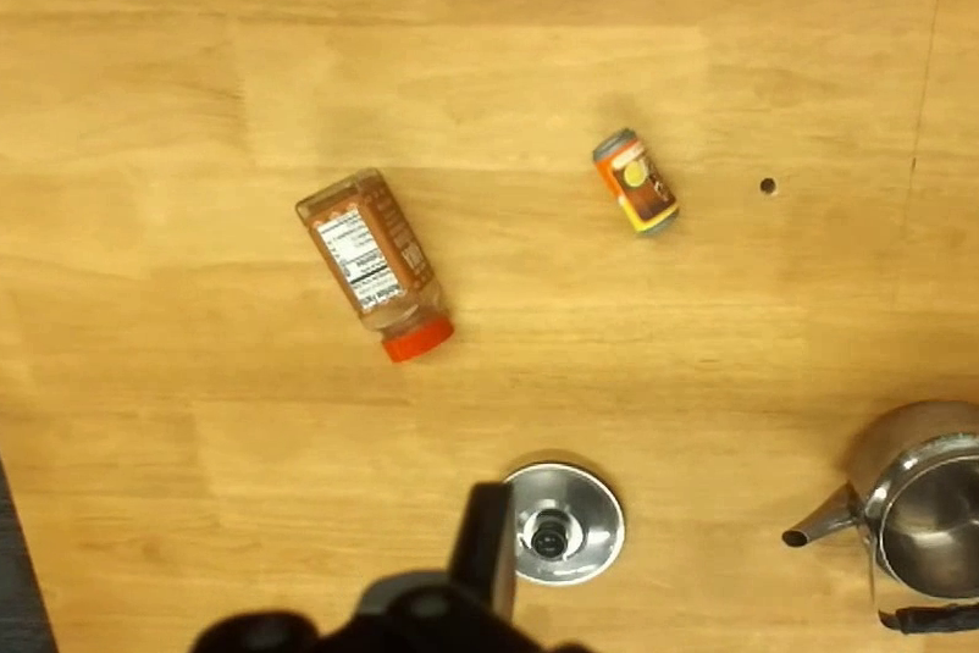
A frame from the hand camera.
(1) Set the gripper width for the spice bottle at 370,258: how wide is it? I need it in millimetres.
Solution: 52 millimetres
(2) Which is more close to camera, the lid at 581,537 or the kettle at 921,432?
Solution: the kettle
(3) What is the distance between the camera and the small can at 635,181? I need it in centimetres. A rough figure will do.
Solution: 49 centimetres
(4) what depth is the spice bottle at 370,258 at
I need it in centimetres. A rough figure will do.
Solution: 51 centimetres
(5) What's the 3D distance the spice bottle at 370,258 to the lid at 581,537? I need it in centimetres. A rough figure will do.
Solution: 23 centimetres
